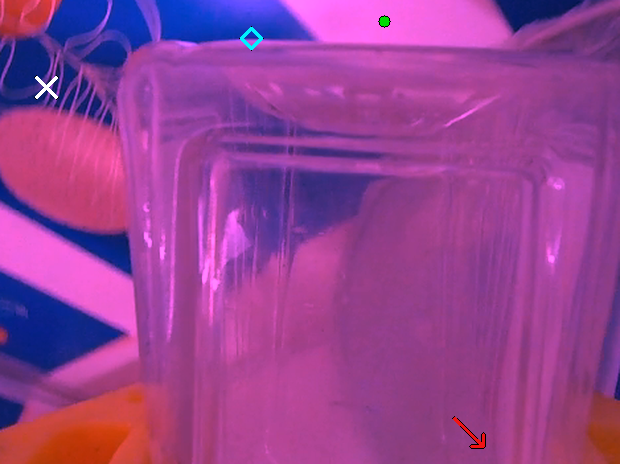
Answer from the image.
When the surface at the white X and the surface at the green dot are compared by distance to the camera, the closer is the surface at the green dot.
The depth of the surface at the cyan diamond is 0.410 m.
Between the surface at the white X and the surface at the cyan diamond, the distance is 0.197 m.
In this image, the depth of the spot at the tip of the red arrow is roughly 0.078 m.
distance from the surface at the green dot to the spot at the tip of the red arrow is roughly 0.364 m
